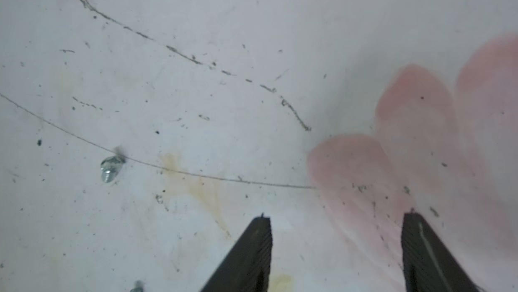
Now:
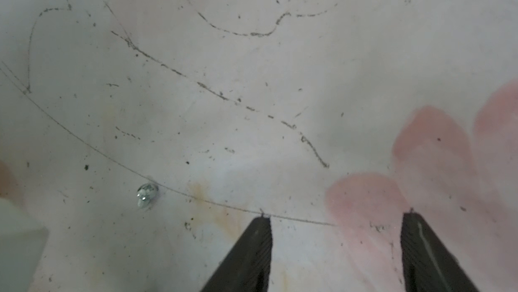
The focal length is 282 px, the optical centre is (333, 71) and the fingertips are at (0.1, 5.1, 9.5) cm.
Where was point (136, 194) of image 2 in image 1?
[99, 168]
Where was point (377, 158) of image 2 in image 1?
[360, 119]
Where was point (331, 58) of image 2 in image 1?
[313, 17]
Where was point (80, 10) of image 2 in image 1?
out of view
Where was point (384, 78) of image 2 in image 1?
[368, 37]
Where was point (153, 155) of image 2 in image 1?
[118, 125]
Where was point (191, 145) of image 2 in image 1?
[161, 113]
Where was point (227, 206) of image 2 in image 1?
[202, 176]
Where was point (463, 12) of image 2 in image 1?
out of view
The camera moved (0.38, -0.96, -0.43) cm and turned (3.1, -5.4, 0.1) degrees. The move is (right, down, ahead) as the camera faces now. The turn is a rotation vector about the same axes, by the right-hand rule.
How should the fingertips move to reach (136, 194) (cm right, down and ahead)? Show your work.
Match in image 1: (99, 168)
Lens distortion: small, but non-square pixels can throw off triangulation
Depth by eye ≈ 17.5 cm
Right of the camera ≈ -12.2 cm
Down from the camera ≈ 7.1 cm
Offset = (right, down, depth) - fingertips = (-12.2, 7.1, 17.5) - (0.1, 5.1, 9.5) = (-12.3, 2.0, 8.0) cm
Is that point where the fingertips would close? no
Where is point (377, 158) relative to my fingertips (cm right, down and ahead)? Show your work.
Match in image 1: (360, 119)
Lens distortion: small, but non-square pixels can throw off triangulation
Depth by eye ≈ 12.2 cm
Right of the camera ≈ 1.9 cm
Down from the camera ≈ 3.5 cm
Offset = (right, down, depth) - fingertips = (1.9, 3.5, 12.2) - (0.1, 5.1, 9.5) = (1.8, -1.6, 2.7) cm
Is that point where the fingertips would close? no
